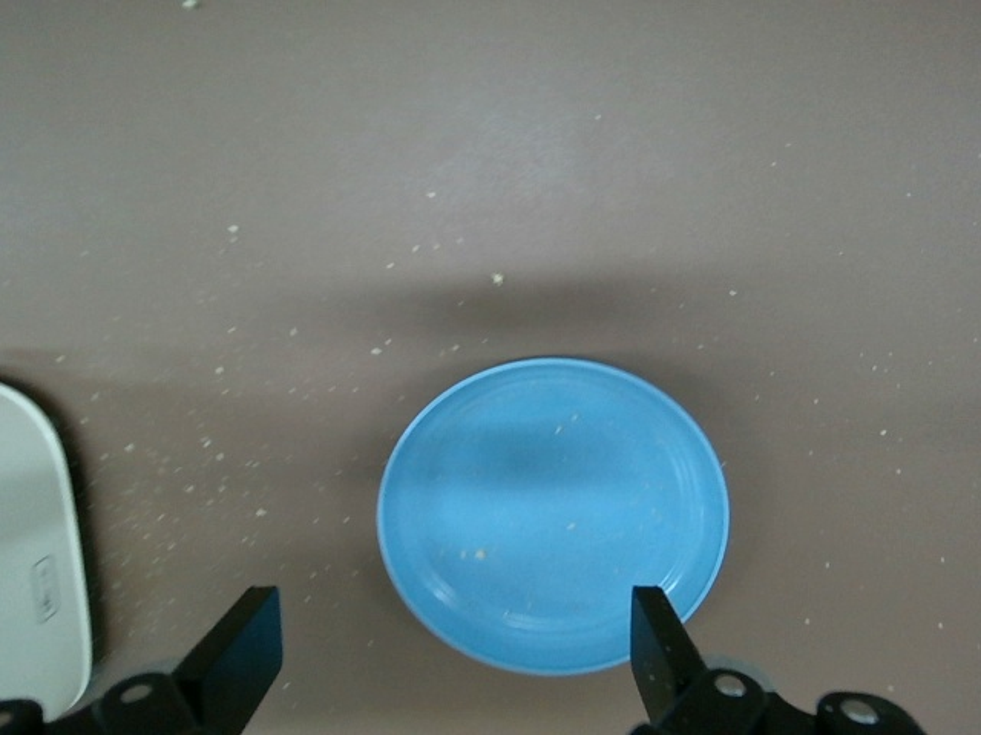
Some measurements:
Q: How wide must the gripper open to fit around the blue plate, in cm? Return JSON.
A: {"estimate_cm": 20.0}
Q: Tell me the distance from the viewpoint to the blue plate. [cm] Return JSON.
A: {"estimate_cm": 35.7}
